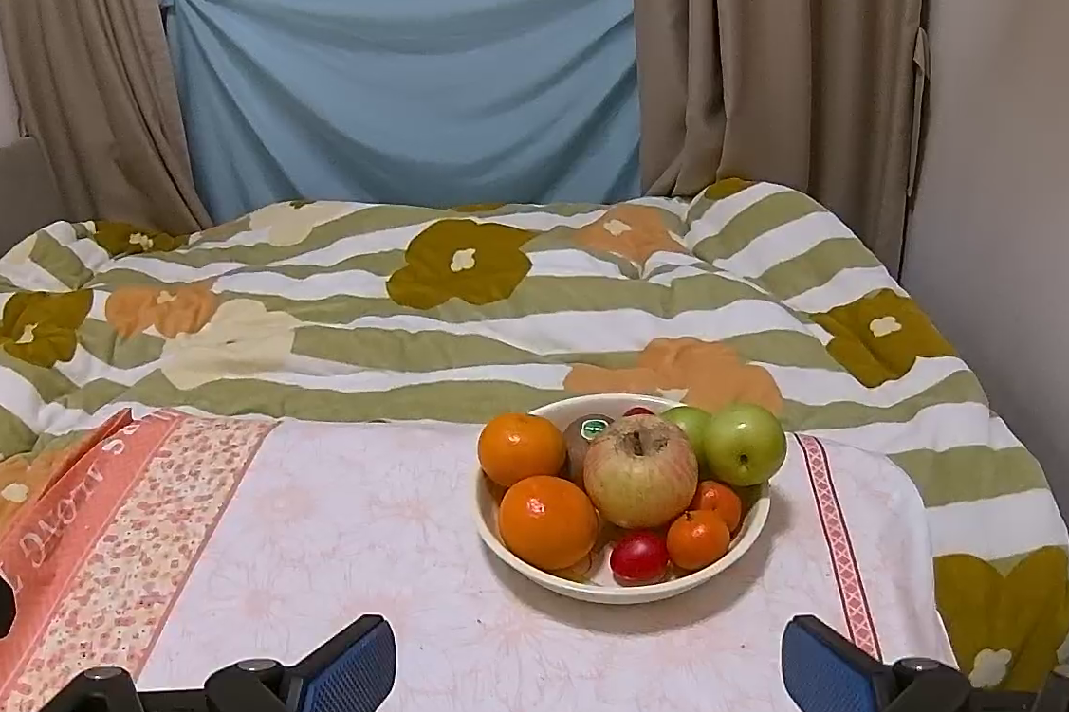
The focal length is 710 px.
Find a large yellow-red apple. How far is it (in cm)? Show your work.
Location: (640, 473)
Endpoints: (593, 503), (689, 443)
Apparent size = sqrt((689 - 593)^2 + (503 - 443)^2) = 113 px
Real size: about 6.9 cm
Distance = focal length * real size / apparent size = 710 * 6.9 / 113 = 43.4 cm
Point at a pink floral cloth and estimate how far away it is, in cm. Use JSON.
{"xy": [384, 539], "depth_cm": 47.9}
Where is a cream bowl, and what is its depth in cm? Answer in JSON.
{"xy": [617, 593], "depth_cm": 39.8}
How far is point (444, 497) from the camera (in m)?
0.512
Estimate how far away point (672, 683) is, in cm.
38.7
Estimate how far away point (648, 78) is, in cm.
132.1
